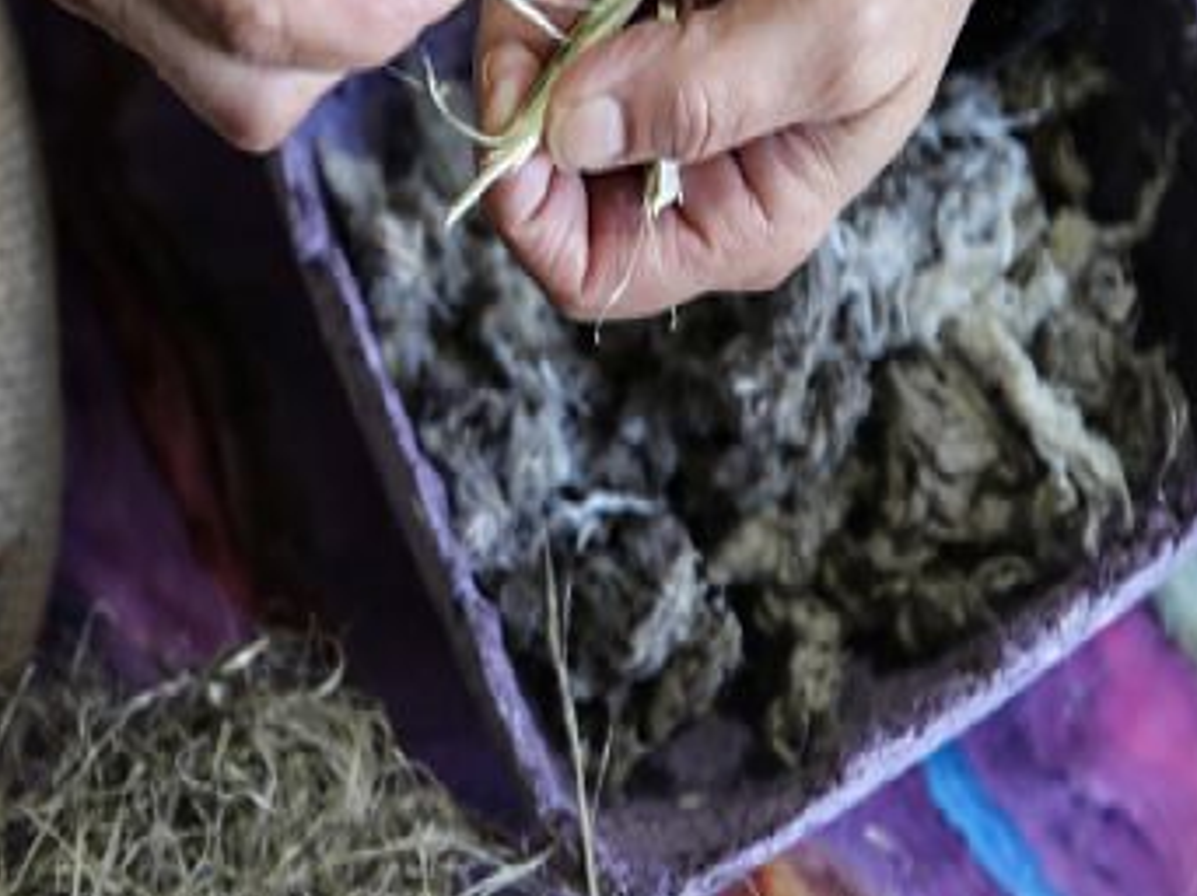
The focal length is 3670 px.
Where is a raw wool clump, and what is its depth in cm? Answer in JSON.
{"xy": [782, 421], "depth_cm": 95.4}
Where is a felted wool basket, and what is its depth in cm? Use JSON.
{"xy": [1188, 267], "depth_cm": 98.3}
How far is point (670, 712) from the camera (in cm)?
94.9
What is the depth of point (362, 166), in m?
0.990
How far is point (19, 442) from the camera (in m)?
1.005
